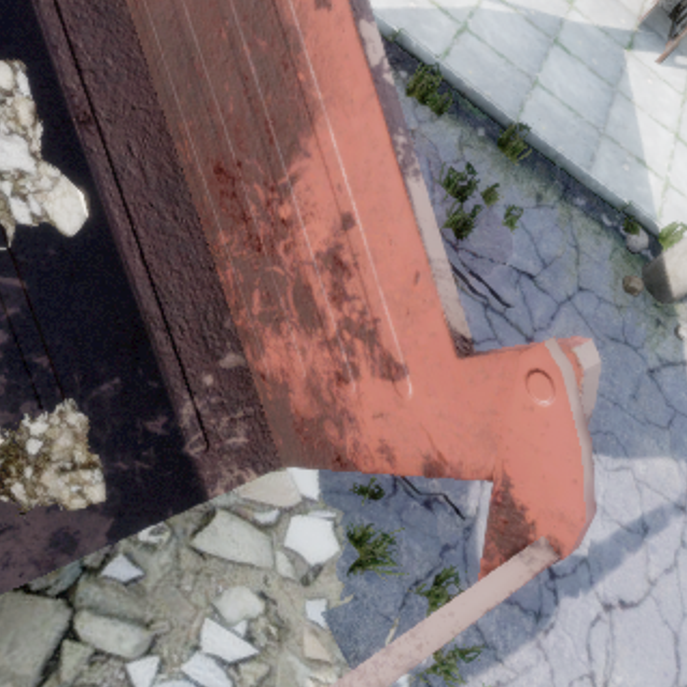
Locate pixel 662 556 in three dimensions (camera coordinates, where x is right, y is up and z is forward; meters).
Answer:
(2.65, -1.76, 5.42)

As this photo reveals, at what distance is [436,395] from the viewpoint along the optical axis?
1996mm

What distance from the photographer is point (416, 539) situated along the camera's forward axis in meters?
4.65

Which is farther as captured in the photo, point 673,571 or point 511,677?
point 673,571

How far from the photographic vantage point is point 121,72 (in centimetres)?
291

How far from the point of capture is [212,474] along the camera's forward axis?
290 centimetres

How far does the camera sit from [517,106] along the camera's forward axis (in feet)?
24.2

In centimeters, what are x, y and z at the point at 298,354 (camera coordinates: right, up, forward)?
(-15, -4, 263)

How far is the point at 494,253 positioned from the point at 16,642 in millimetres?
4633

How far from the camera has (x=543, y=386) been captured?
1570 mm

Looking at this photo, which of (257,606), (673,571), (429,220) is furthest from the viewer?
(673,571)

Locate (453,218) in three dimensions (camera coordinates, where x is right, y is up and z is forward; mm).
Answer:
(989, 1088, 5948)

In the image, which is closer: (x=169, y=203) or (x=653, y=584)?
(x=169, y=203)

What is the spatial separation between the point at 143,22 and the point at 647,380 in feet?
17.3

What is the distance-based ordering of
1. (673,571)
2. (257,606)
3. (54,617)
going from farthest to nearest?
(673,571)
(257,606)
(54,617)

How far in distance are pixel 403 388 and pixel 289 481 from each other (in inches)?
100

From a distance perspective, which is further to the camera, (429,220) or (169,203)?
(169,203)

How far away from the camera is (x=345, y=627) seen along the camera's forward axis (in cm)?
420

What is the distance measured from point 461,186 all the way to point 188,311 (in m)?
3.85

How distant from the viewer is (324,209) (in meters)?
2.20

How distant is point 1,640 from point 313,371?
212cm

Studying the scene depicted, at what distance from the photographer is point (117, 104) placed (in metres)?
2.89

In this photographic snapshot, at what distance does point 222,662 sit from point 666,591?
368cm
